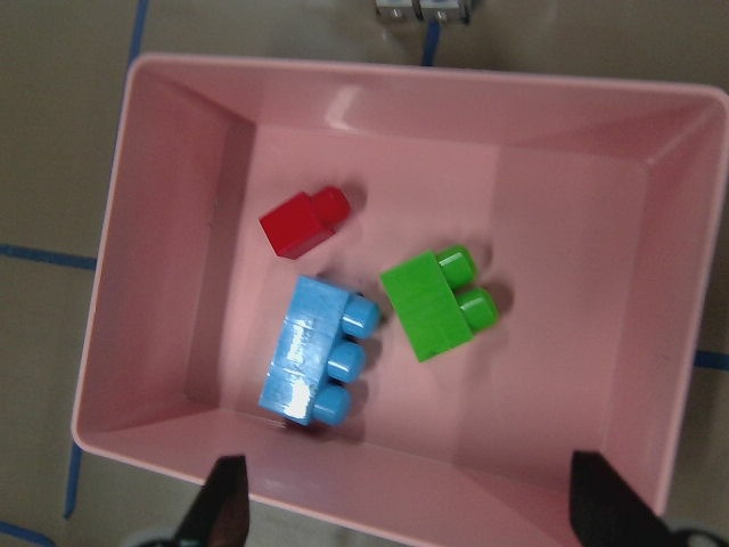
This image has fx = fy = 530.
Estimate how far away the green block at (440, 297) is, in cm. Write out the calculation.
True size ≈ 6.2 cm
Endpoints: (420, 254), (461, 343)
Apparent size = √((461 − 420)² + (343 − 254)²) = 98 px
Depth = focal length × true size ÷ apparent size = 530 × 6.2 ÷ 98 = 33.5 cm
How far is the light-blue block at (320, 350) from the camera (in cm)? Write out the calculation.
True size ≈ 9.5 cm
Endpoints: (296, 422), (342, 288)
Apparent size = √((342 − 296)² + (422 − 288)²) = 142 px
Depth = focal length × true size ÷ apparent size = 530 × 9.5 ÷ 142 = 35.5 cm
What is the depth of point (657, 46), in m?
0.336
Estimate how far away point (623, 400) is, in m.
0.314
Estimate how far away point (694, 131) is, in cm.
27.1
